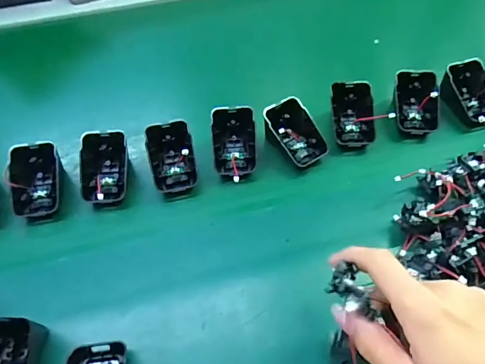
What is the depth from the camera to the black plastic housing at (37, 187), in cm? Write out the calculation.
Edges: (36, 142), (35, 222)
Physical span across the view ≈ 7.6 cm
Span in the image = √((36 − 35)² + (222 − 142)²) = 80 px
Focal length ≈ 400 px
Distance from the camera = focal length × physical span ÷ span in the image = 400 × 7.6 ÷ 80 = 38.0 cm
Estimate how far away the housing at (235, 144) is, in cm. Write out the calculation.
Edges: (233, 106), (236, 182)
Physical span across the view ≈ 7.7 cm
Span in the image = √((236 − 233)² + (182 − 106)²) = 76 px
Distance from the camera = focal length × physical span ÷ span in the image = 400 × 7.7 ÷ 76 = 40.5 cm
